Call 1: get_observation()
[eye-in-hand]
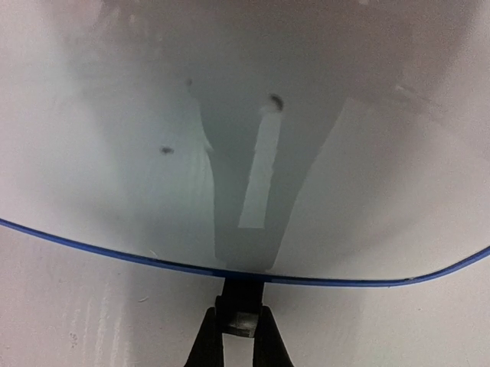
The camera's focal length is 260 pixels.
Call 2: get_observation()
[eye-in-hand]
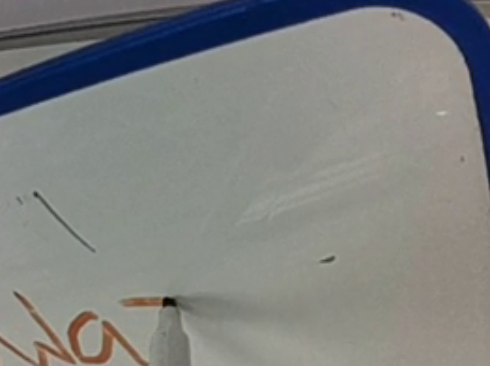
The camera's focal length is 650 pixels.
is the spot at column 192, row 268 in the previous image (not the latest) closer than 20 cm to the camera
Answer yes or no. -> Yes.
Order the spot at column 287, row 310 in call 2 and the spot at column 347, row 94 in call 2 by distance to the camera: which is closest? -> spot at column 347, row 94 in call 2
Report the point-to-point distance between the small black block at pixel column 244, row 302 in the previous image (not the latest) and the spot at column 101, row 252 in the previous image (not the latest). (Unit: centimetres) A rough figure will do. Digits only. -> 6
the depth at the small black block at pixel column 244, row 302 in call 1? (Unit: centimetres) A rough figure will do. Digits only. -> 9
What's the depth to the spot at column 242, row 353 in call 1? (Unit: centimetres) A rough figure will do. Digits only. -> 10
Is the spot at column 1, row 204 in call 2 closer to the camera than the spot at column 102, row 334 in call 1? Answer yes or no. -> No.
